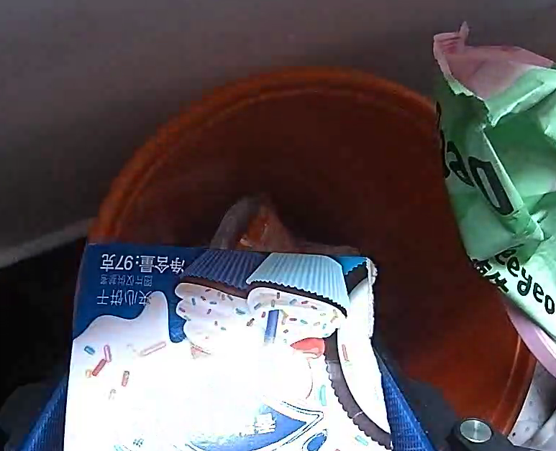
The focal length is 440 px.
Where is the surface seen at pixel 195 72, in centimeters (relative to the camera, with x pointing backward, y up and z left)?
(-18.5, 6.8, 3.5)

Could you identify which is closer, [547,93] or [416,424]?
[416,424]

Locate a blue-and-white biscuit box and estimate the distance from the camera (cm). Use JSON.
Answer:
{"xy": [225, 363], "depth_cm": 8.5}

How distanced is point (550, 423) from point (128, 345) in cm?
26.1

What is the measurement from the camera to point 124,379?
0.080 metres

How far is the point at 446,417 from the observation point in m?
0.080

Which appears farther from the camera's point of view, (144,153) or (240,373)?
(144,153)

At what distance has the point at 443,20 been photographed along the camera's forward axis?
0.220m

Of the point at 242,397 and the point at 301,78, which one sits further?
the point at 301,78

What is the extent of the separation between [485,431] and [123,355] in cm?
7.4

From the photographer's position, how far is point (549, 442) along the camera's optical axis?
0.209 meters

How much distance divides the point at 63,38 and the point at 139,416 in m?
0.123

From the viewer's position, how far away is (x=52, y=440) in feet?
0.233

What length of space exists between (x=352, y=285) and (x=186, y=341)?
0.130 feet

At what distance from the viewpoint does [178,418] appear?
0.077 meters

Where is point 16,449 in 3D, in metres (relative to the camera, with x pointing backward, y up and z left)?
(-0.062, -0.041, 0.046)

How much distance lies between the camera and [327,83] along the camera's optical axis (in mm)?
207

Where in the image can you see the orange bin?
(426, 212)

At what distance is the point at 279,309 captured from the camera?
94 mm
